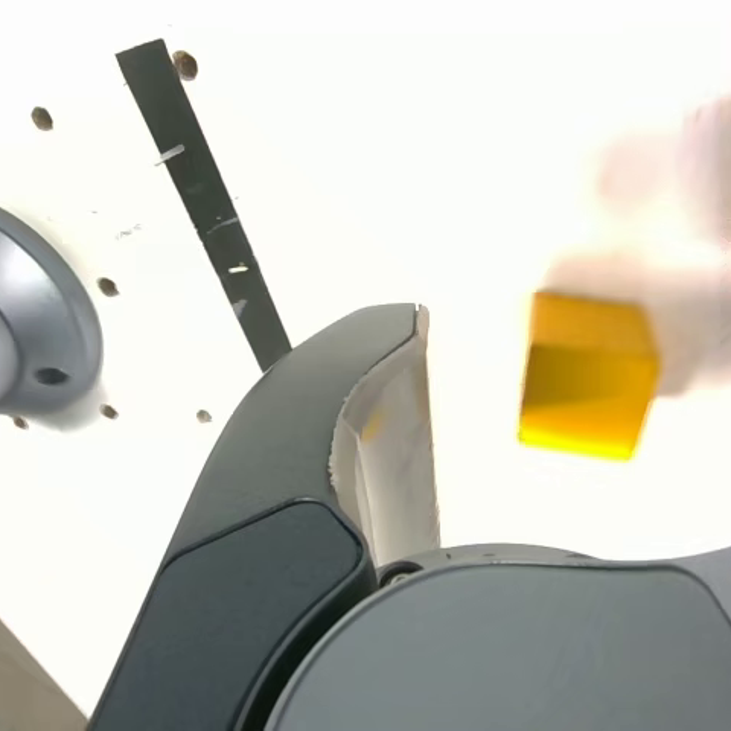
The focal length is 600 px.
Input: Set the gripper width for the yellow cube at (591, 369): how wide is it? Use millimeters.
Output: The yellow cube at (591, 369) has a width of 39 mm.
